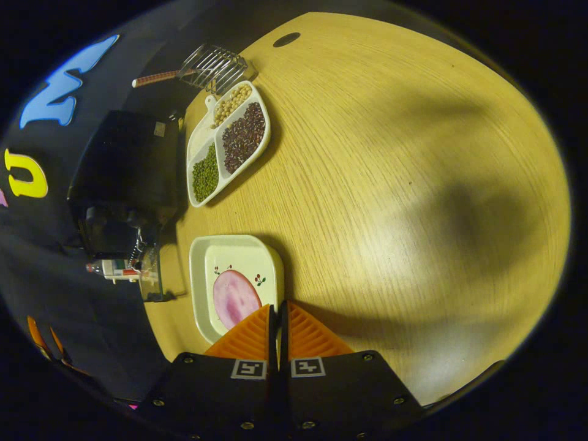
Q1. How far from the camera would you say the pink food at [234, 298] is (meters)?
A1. 0.173 meters

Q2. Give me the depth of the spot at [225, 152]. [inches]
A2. 7.4 inches

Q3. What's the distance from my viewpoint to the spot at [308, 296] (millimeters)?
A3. 131 millimeters

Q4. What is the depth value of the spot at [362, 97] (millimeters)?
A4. 110 millimeters

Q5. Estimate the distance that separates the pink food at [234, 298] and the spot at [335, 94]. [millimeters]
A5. 229 millimeters

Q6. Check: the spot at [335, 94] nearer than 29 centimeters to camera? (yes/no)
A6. yes

